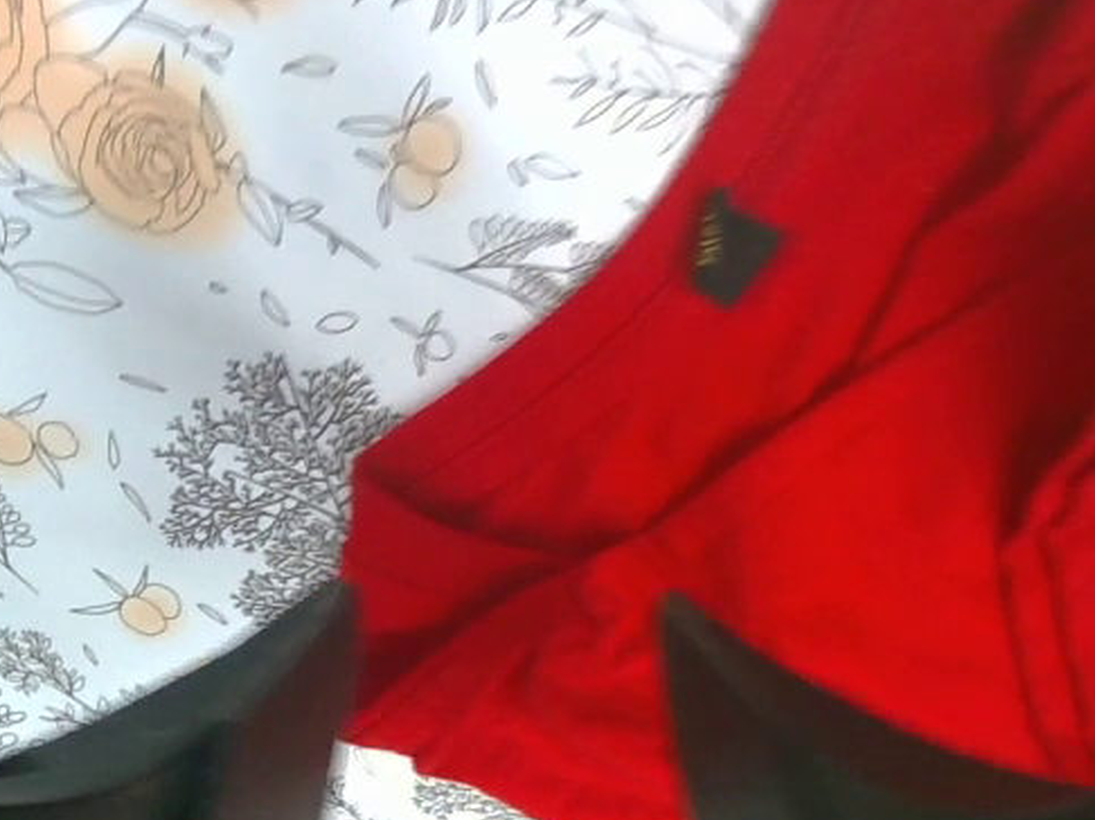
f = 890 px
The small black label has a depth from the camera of 16 centimeters.
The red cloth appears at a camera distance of 18 centimeters.
